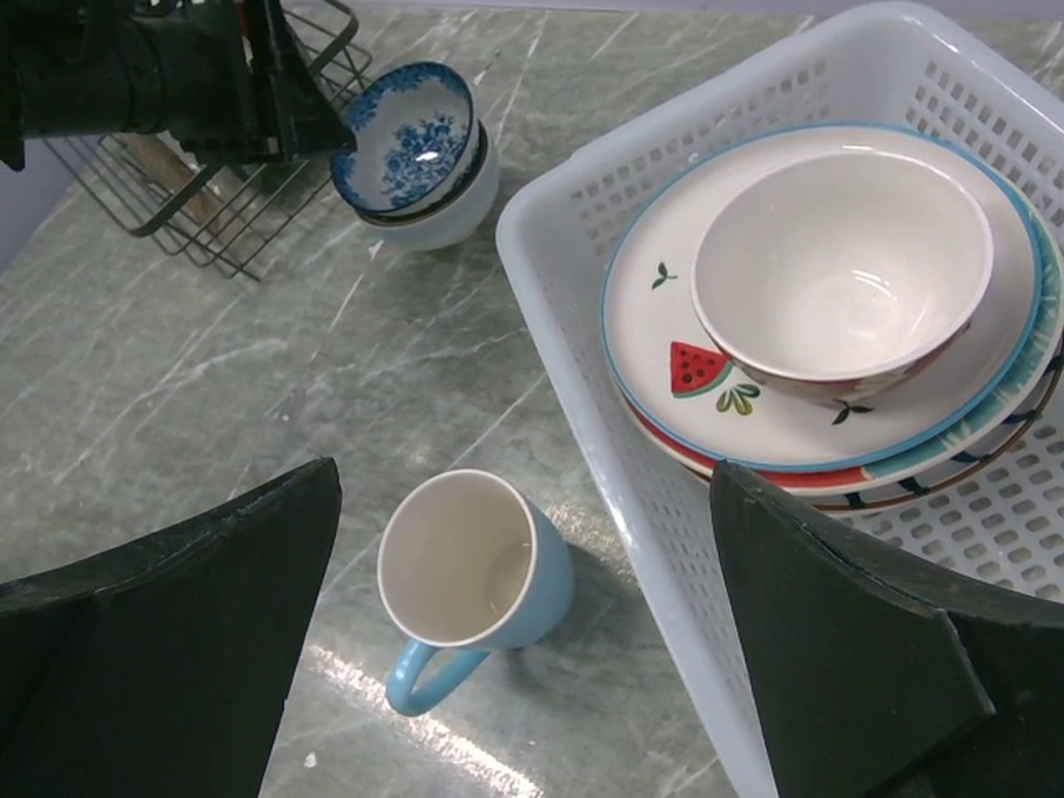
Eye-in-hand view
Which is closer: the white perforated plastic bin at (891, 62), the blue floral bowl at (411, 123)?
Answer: the white perforated plastic bin
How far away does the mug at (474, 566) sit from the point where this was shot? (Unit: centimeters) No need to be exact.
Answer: 38 centimeters, roughly.
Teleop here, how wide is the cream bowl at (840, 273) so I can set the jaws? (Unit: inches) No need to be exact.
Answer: Just about 5 inches.
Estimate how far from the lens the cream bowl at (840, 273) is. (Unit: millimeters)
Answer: I'd say 294 millimeters.
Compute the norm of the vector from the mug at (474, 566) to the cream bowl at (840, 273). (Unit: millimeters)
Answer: 248 millimeters or so.
